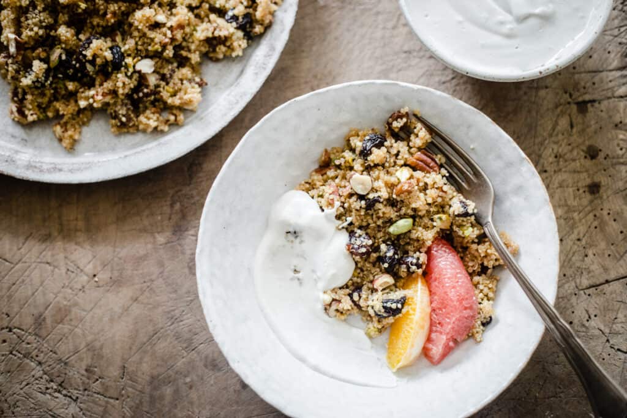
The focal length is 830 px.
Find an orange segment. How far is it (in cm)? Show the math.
Position in the image: (410, 325)
Edge pixels: (397, 369), (422, 278)
Size in pixels = √((422 − 397)² + (369 − 278)²) = 94 px
Actual size ≈ 5.3 cm
Depth = focal length × actual size ÷ size in pixels = 830 × 5.3 ÷ 94 = 46.8 cm
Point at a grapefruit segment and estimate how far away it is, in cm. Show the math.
Position in the image: (447, 301)
Edge pixels: (439, 362), (447, 243)
Size in pixels = √((447 − 439)² + (362 − 243)²) = 119 px
Actual size ≈ 6.6 cm
Depth = focal length × actual size ÷ size in pixels = 830 × 6.6 ÷ 119 = 46.0 cm
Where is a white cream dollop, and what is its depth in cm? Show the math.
Position in the image: (302, 286)
Edge pixels: (279, 200), (350, 382)
Size in pixels = √((350 − 279)² + (382 − 200)²) = 195 px
Actual size ≈ 11.3 cm
Depth = focal length × actual size ÷ size in pixels = 830 × 11.3 ÷ 195 = 48.1 cm
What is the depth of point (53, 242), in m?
0.526
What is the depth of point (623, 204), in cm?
51.0
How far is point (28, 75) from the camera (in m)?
0.495
